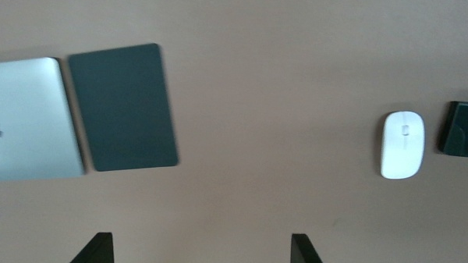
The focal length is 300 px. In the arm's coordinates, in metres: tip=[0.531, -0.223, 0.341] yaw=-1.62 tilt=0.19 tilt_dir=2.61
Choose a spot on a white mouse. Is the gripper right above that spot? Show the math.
White mouse: at (402, 147)
Going straight down, the gripper lands at: (233, 119)
Offset right in the picture ≈ 0.263 m
Offset up in the picture ≈ -0.041 m
Picture right, in the arm's axes = (cos(yaw), sin(yaw)) = (cos(-1.62), sin(-1.62)) = (-0.049, -0.999)
Picture up, in the arm's axes = (-sin(yaw), cos(yaw)) = (0.999, -0.049)
Move = offset right × picture right + offset up × picture up = 0.263 × (-0.049, -0.999) + (-0.041) × (0.999, -0.049) = (-0.054, -0.261) m
New position = tip + move = (0.531, -0.223) + (-0.054, -0.261) = (0.477, -0.484) m
Distance to move = √((-0.054)² + (-0.261)²) = 0.267 m
Lined up (within 0.02 m)? 0.267 ≥ 0.02, so no
